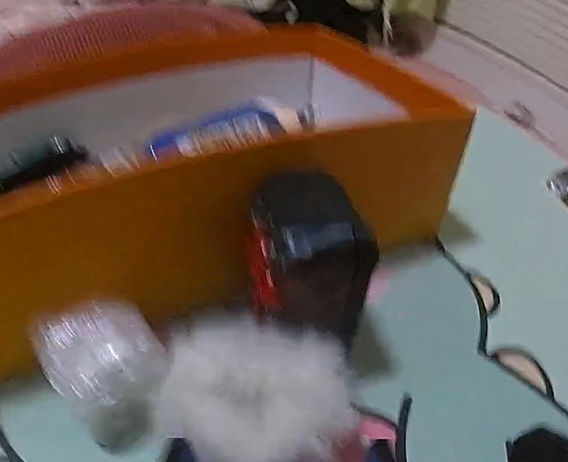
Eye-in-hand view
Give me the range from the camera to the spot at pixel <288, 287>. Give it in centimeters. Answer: 12.2
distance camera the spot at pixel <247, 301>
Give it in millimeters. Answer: 176
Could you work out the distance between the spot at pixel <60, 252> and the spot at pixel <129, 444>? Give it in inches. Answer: 2.5
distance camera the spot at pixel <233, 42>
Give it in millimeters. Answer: 246
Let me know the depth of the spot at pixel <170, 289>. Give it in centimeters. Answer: 15.5
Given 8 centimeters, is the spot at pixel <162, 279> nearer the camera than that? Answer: No
